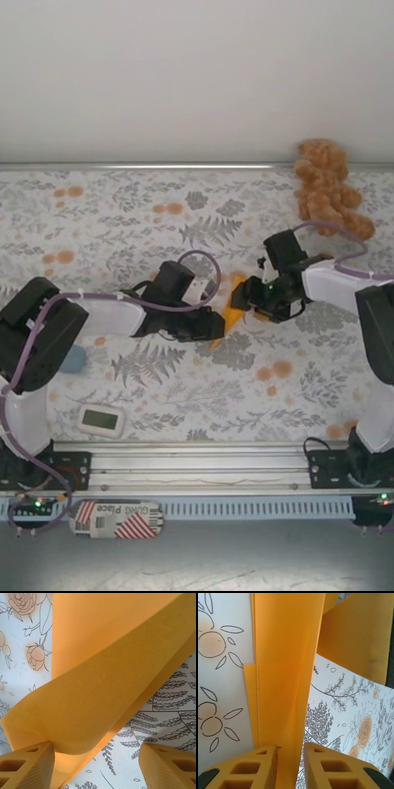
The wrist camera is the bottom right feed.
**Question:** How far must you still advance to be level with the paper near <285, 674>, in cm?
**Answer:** 1.1 centimetres

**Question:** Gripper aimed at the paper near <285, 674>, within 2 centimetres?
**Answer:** nope

